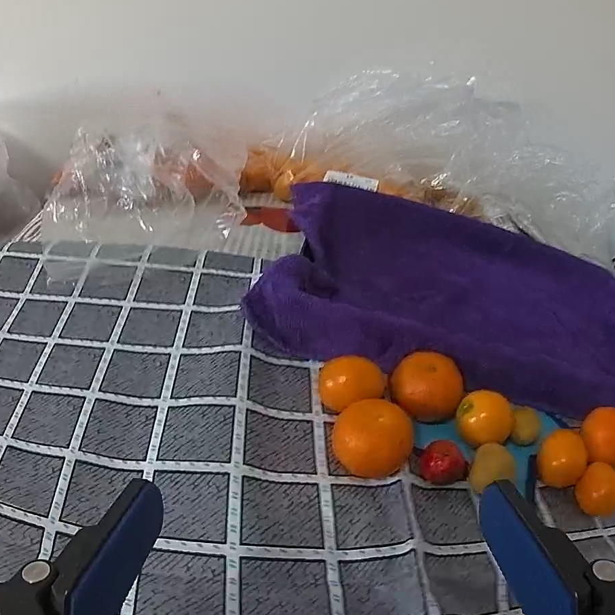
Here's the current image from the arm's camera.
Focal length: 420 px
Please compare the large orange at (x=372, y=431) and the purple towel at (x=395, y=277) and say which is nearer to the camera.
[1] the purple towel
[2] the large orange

2

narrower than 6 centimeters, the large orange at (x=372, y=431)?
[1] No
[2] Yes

2

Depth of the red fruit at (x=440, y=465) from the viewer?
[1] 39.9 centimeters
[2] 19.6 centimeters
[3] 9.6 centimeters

2

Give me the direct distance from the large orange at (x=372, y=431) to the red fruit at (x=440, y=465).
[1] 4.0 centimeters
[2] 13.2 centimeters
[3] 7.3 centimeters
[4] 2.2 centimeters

1

